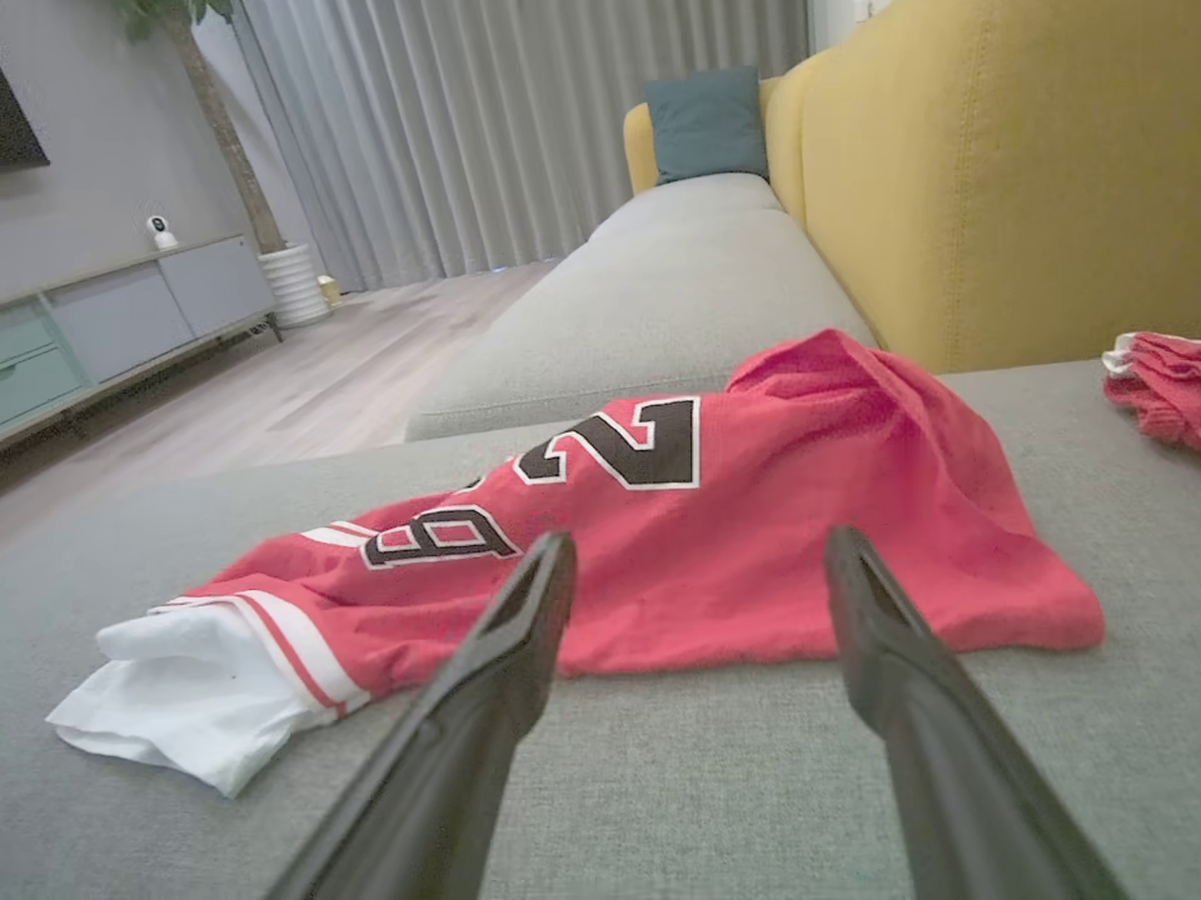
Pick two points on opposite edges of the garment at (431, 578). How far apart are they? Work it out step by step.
Physical span ≈ 41.5 cm
Edge pixels: (98, 636), (1011, 479)
Span in pixels = √((1011 − 98)² + (636 − 479)²) = 926 px
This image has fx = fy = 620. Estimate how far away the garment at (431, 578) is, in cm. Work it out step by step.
Distance from the camera = focal length × physical span / span in pixels = 620 × 41.5 / 926 = 27.8 cm
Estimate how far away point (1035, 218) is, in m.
0.50
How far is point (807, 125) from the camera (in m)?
1.31
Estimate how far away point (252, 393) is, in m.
2.21
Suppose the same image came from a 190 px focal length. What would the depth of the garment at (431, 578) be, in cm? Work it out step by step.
Distance from the camera = focal length × physical span / span in pixels = 190 × 41.5 / 926 = 8.5 cm
